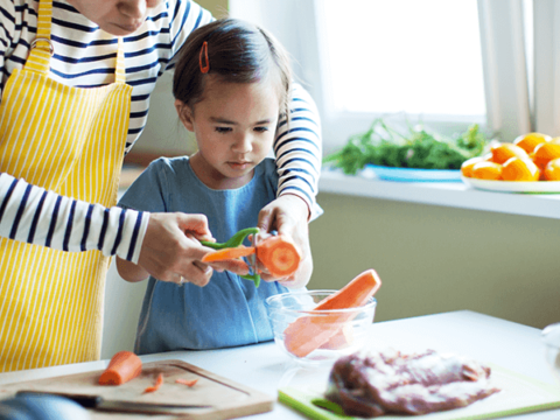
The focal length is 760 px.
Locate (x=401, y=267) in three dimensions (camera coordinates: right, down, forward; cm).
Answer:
(29, 14, 181)

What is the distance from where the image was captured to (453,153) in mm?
1730

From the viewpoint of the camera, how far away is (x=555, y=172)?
143 cm

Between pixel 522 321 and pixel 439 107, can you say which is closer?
pixel 522 321

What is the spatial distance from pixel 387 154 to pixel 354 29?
1.63 feet

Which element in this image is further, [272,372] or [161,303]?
[161,303]

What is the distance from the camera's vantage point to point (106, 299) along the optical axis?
2.09 meters

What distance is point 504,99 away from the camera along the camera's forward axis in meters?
1.75

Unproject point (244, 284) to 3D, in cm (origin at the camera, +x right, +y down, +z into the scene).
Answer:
(-6, 13, 130)

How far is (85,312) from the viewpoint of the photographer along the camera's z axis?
1247mm

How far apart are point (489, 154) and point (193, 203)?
655mm

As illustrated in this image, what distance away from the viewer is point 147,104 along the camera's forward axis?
4.16 feet

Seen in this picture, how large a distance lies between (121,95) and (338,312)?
1.59 feet

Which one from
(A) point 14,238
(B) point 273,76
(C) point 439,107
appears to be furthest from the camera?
(C) point 439,107

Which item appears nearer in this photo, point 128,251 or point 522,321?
point 128,251

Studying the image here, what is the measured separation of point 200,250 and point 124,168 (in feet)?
4.51

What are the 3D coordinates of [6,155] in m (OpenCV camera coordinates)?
(-0.40, -0.08, 1.09)

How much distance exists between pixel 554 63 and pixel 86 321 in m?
1.09

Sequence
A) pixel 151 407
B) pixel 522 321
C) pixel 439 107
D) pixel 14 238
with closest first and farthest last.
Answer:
1. pixel 151 407
2. pixel 14 238
3. pixel 522 321
4. pixel 439 107

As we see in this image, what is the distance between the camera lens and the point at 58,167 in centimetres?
115

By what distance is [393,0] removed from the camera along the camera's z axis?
6.65 ft

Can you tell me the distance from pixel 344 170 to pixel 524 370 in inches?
36.7

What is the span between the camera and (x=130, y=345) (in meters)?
2.17
